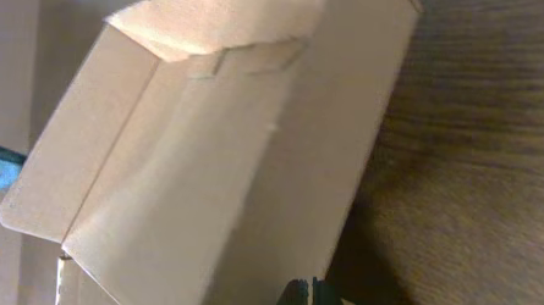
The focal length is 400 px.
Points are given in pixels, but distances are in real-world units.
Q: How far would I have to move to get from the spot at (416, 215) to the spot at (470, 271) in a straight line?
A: 3.3 centimeters.
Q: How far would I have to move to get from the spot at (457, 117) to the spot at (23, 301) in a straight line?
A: 84.5 centimeters.
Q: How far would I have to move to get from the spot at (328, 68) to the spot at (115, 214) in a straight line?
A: 16.3 centimeters.
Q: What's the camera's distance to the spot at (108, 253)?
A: 21.6 centimeters.
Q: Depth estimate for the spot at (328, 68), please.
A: 11.7 centimeters.
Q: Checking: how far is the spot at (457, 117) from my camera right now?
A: 16.4 centimeters.
